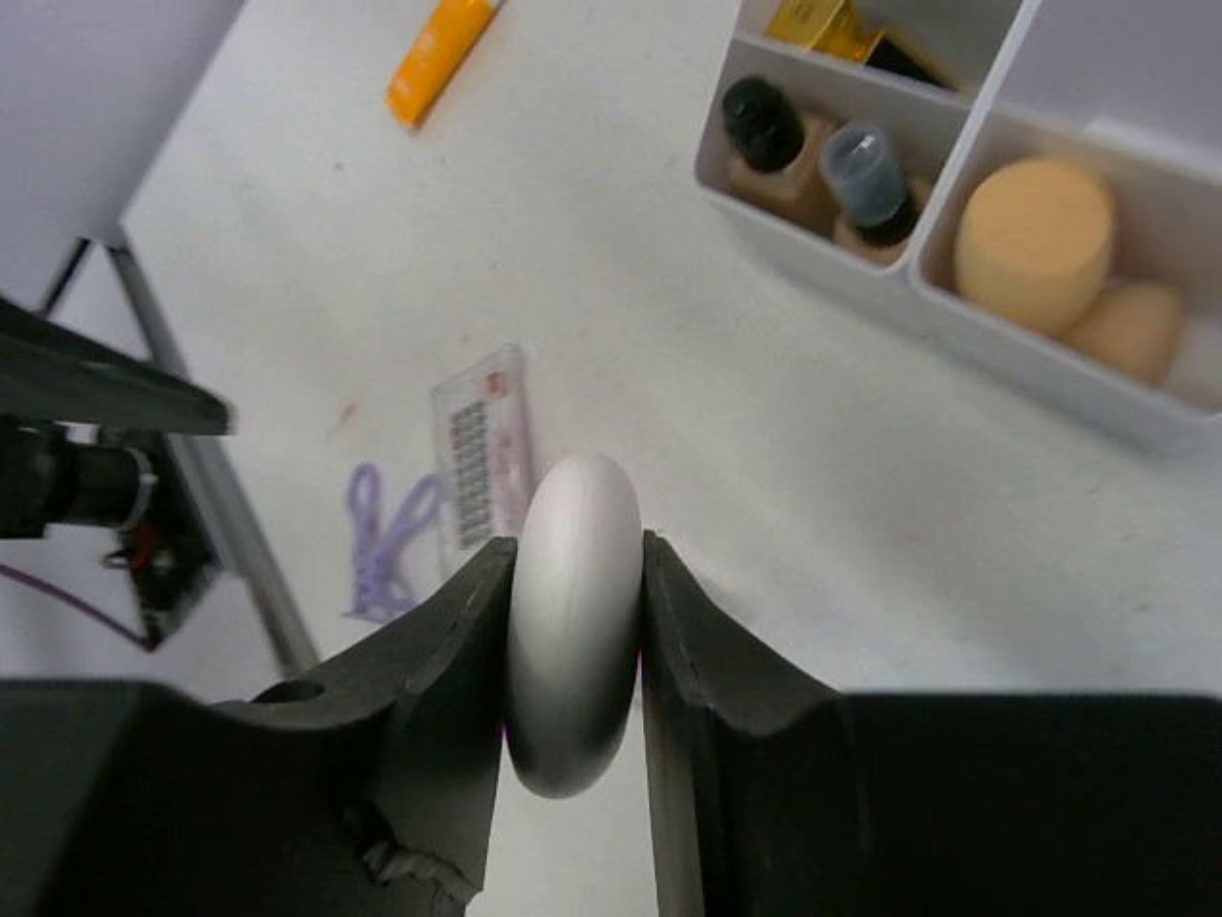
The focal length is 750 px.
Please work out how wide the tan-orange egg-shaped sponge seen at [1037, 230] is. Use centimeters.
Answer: 4.2 cm.
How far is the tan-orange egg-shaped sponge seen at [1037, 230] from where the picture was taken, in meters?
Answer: 0.211 m.
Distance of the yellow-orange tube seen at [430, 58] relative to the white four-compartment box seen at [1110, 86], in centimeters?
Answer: 38.6 cm.
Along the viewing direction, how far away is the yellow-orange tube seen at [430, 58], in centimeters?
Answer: 46.5 cm.
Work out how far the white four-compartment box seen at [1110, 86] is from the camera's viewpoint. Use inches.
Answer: 8.7 in.
